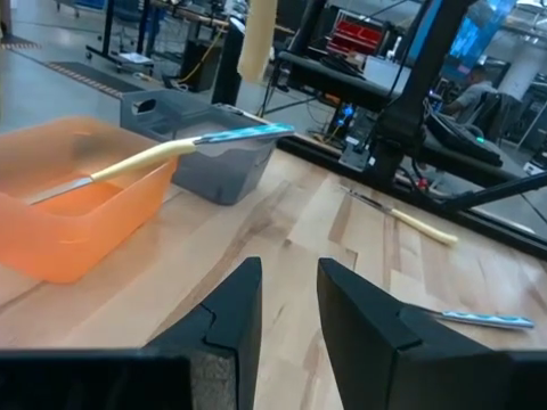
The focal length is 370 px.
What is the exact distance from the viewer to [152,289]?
30.2 cm

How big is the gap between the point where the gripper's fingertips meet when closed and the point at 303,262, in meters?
0.31

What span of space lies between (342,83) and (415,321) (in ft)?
3.68

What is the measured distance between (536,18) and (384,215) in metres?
4.59

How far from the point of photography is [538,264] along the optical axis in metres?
0.66

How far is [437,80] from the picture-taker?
626mm

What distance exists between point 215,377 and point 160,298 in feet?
0.90

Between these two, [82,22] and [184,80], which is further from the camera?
[82,22]

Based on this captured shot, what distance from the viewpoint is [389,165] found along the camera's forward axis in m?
0.72

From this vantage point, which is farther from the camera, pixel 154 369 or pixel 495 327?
pixel 495 327

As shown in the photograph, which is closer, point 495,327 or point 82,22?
point 495,327

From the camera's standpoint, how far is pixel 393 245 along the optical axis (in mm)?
536

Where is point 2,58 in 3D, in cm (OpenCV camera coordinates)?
(-280.2, -151.7, 367.5)

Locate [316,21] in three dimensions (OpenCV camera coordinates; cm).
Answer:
(12.9, -56.0, 113.0)

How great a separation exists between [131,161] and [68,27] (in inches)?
250.13

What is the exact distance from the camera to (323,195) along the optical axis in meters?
0.62

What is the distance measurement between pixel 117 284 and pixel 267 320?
0.13 metres

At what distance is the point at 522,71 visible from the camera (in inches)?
160.89

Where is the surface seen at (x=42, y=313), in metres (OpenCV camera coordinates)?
(-0.161, 0.076, 0.248)

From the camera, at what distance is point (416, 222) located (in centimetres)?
62.2

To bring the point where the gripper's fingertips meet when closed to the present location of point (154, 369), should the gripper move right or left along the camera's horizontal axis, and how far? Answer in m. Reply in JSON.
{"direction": "left", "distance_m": 0.016}

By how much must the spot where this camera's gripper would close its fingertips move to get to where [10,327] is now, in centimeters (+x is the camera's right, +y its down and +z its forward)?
(-17.7, 6.0, 12.1)

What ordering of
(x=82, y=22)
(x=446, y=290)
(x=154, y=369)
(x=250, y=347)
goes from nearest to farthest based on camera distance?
(x=154, y=369)
(x=250, y=347)
(x=446, y=290)
(x=82, y=22)

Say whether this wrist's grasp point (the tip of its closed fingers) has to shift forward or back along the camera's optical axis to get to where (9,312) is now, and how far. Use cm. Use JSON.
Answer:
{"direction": "forward", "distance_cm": 12.9}

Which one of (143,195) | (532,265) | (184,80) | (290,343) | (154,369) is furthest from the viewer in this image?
(184,80)

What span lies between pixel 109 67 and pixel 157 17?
4.013 ft

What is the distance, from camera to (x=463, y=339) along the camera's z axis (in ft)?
0.21
